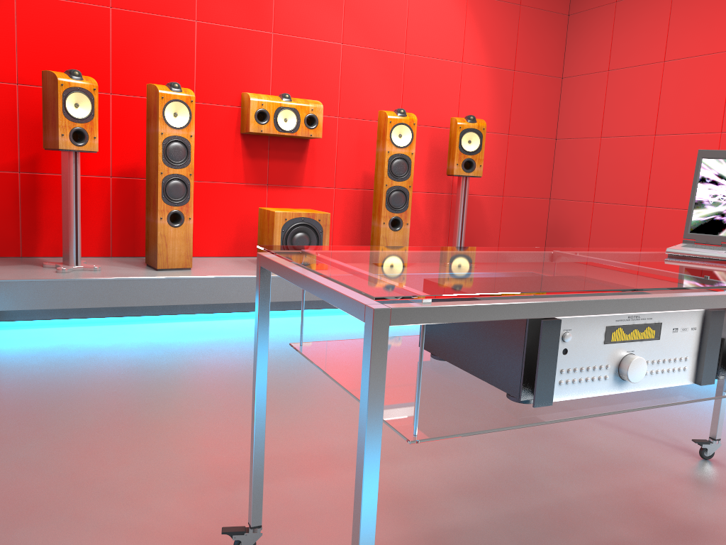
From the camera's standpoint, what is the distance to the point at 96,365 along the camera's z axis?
2.63m

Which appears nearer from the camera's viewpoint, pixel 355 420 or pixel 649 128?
pixel 355 420

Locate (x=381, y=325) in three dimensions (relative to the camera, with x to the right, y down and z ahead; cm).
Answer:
(2, 7, 82)

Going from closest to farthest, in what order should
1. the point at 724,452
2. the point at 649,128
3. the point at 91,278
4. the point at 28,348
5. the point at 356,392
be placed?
1. the point at 356,392
2. the point at 724,452
3. the point at 28,348
4. the point at 91,278
5. the point at 649,128

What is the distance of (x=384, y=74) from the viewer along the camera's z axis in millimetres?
4554

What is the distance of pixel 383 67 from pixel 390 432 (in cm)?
316

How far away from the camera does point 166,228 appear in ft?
11.6

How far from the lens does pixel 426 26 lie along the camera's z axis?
4.64m

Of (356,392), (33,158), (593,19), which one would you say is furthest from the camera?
(593,19)

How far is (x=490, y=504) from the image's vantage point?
1.67 m

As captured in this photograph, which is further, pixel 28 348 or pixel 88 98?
pixel 88 98

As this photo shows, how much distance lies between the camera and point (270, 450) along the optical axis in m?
1.92

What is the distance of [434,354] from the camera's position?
4.15 feet

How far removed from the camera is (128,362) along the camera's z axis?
2.70 metres

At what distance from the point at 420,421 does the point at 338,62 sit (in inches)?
151

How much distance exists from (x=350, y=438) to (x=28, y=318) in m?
2.13

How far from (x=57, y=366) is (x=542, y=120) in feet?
13.6

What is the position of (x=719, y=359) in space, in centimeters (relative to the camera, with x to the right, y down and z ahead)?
(70, 17, 124)

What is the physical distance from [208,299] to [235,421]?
57.1 inches

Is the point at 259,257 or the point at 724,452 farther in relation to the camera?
the point at 724,452

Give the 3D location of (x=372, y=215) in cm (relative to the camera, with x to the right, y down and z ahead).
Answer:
(7, -40, 437)

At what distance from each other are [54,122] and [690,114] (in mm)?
3884

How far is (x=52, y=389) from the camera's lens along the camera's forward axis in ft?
7.64
